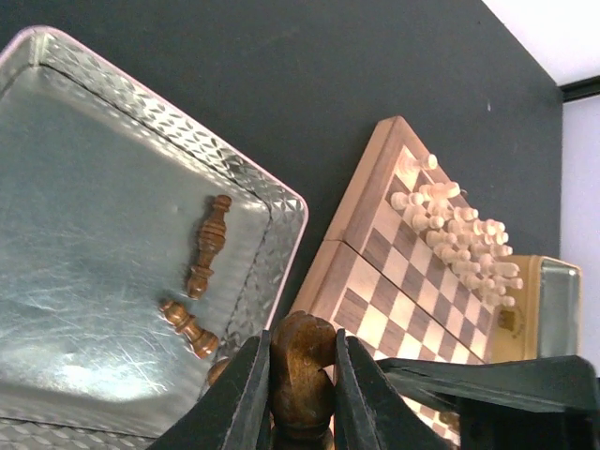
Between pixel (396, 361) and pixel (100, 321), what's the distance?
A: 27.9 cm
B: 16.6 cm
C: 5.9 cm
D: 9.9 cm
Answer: B
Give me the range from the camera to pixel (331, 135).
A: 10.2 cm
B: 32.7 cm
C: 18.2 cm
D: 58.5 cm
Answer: B
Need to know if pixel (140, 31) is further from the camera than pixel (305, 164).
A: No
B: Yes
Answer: A
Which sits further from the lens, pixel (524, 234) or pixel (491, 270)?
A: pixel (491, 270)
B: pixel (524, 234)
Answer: B
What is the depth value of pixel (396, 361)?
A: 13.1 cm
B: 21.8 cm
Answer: A
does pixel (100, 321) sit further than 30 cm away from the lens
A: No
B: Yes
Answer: A
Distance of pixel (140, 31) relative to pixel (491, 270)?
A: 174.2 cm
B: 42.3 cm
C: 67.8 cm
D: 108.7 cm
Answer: B
